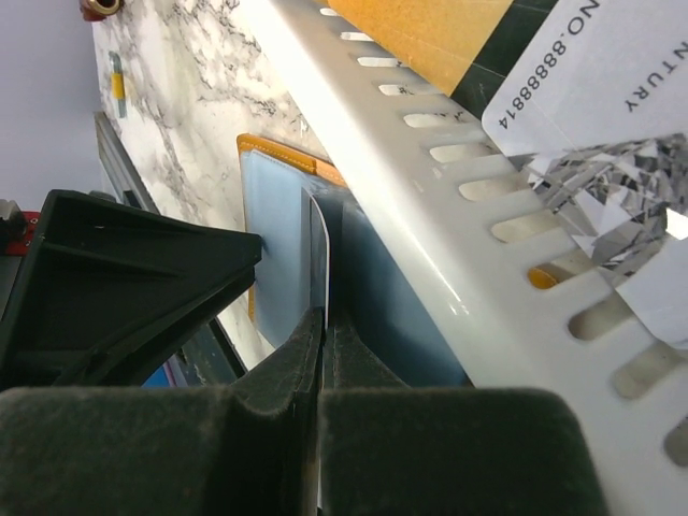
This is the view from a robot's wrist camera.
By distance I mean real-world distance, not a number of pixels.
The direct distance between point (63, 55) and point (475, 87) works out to 65 centimeters.
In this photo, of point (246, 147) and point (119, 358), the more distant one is point (246, 147).
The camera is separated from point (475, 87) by 9 centimeters.
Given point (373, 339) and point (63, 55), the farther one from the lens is point (63, 55).
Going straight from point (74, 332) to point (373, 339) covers 10 centimeters.
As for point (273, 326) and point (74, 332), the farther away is point (273, 326).
